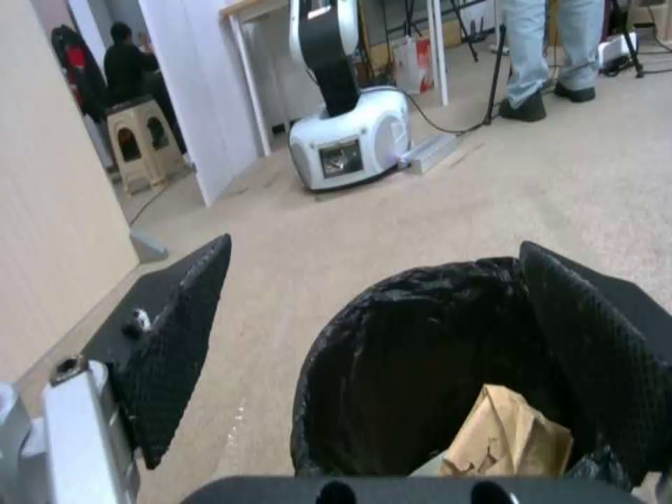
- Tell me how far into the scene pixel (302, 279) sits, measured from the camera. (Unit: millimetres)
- Estimated at 986 mm.
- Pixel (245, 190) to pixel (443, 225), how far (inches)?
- It's about 45.1 in.
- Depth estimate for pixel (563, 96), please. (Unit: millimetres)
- Looks like 1489 mm.
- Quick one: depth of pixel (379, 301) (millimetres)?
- 337 mm from the camera.
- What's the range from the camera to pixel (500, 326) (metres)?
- It's about 0.336 m away.
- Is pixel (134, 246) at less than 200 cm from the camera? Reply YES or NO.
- YES
